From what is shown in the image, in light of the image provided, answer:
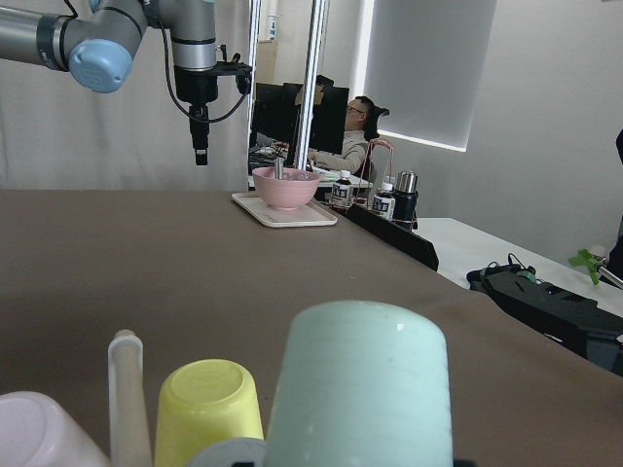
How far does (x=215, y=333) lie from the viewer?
63.0cm

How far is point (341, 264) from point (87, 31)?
0.599 metres

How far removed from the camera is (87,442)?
0.243m

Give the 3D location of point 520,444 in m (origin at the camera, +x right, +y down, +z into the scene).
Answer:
(0.224, 0.229, 0.484)

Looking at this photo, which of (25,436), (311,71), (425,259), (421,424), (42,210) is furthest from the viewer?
(311,71)

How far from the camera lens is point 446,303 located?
807 mm

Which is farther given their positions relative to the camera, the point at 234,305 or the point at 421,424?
the point at 234,305

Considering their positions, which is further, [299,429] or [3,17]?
[3,17]

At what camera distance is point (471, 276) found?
1064 millimetres

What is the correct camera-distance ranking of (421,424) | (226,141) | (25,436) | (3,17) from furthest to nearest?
(226,141), (3,17), (25,436), (421,424)

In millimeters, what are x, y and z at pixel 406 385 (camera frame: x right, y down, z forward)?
(25, 41, 121)

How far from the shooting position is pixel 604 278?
4.256 ft

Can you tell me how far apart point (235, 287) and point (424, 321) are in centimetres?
66.6

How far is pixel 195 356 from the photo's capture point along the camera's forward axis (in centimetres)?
57.2

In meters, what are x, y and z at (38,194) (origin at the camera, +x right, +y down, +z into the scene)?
(-0.721, -0.100, 1.181)

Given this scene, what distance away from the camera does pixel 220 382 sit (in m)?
0.263

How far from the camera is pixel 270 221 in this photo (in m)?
1.154

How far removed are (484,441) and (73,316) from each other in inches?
21.66

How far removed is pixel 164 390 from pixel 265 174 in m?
1.121

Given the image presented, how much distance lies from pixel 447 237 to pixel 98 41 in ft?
4.075

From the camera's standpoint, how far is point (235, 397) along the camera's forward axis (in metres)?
0.255

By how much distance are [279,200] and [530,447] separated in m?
0.901

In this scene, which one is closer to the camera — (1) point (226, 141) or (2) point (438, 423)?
(2) point (438, 423)
